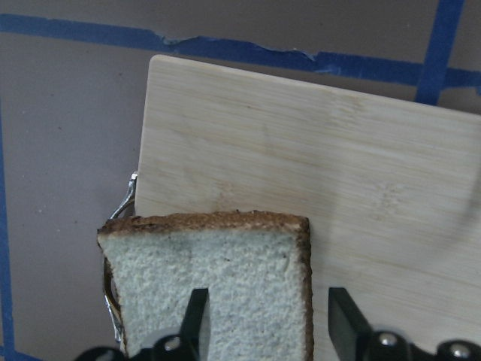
camera to the bread at (251, 256) distance pls
Use mm. Digits only. 166
how far sideways is the bread at (251, 256) from the tool tip
Use mm. left 7
In the camera on the hand, the bread at (251, 256) is how much up or down from the gripper center line, in mm? up 21
